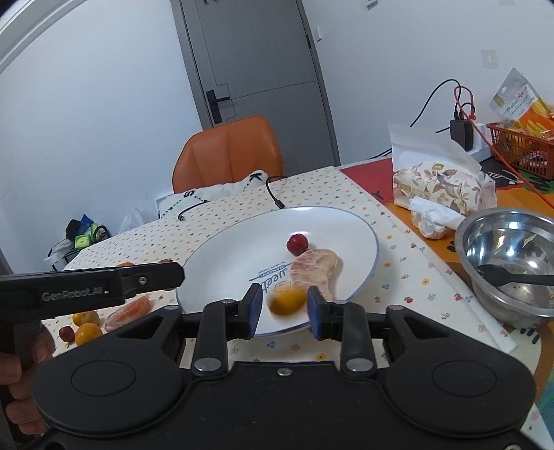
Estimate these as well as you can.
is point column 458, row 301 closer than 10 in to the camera Yes.
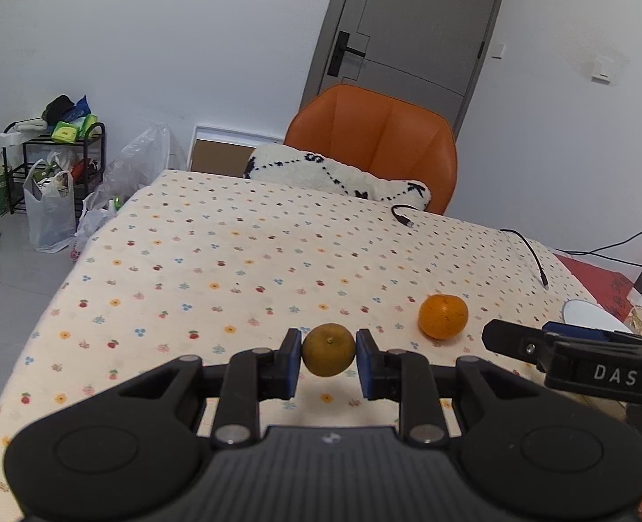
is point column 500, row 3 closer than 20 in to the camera No.
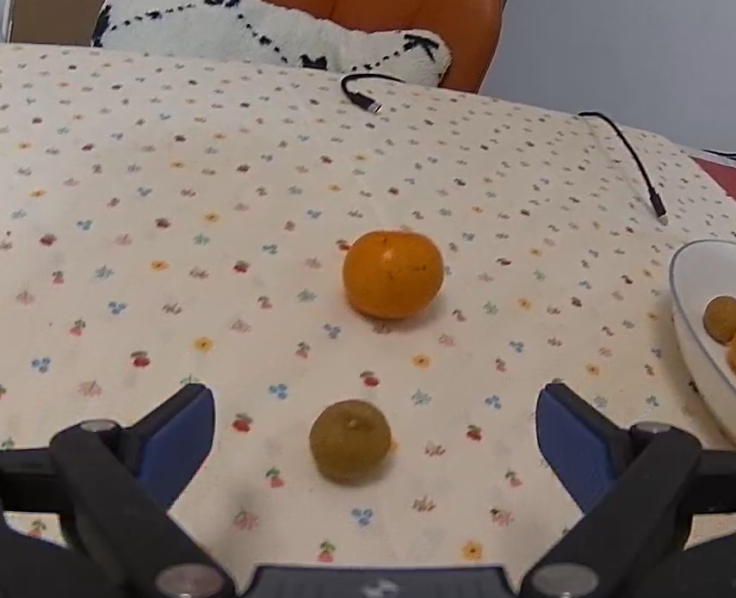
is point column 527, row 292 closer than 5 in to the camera No.
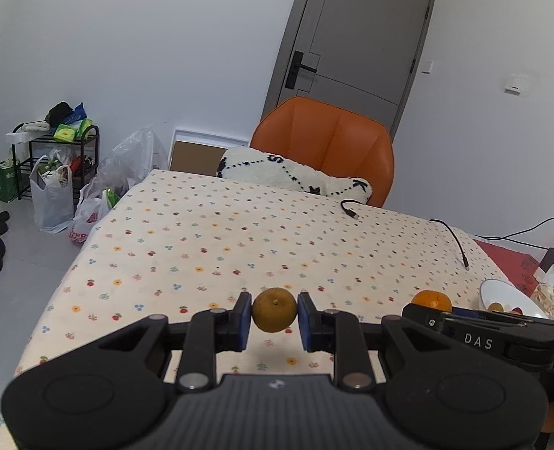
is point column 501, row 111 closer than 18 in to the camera No.
